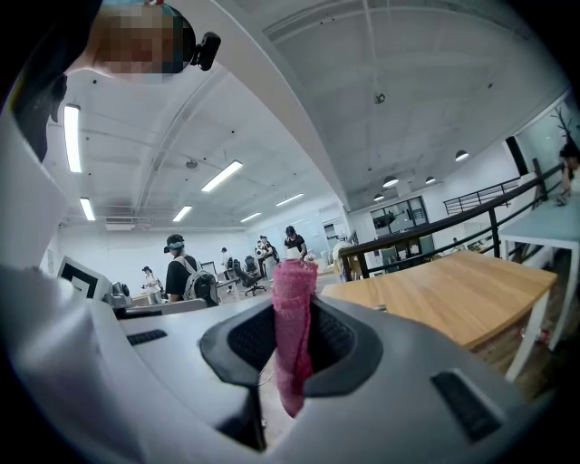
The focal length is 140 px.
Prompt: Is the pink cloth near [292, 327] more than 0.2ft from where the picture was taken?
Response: yes

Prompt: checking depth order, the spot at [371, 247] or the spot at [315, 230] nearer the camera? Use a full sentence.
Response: For the spot at [371, 247] versus the spot at [315, 230], closer to the camera is the spot at [371, 247].

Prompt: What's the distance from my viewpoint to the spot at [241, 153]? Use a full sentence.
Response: From where the picture was taken, the spot at [241, 153] is about 10.0ft away.

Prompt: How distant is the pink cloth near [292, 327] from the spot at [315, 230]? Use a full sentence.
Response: The estimated distance from the pink cloth near [292, 327] to the spot at [315, 230] is 18.9ft.

